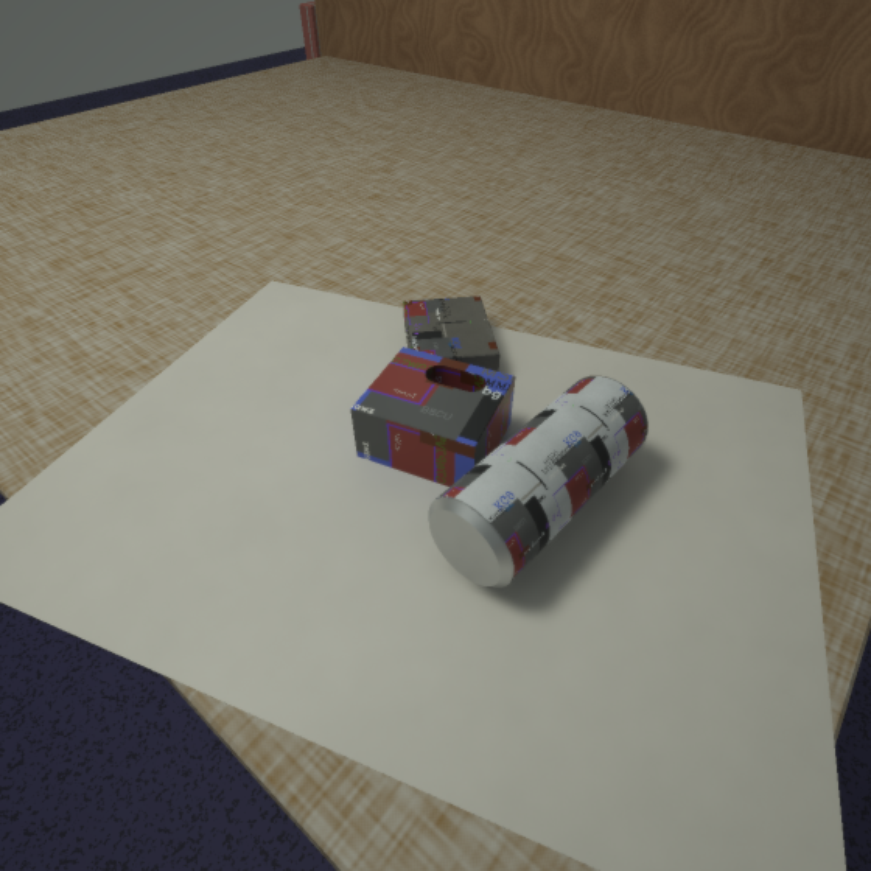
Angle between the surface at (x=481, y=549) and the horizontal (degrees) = 90
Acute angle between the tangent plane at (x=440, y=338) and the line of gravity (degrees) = 90
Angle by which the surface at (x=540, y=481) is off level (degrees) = 28
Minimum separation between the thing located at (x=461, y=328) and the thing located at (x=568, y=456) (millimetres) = 64
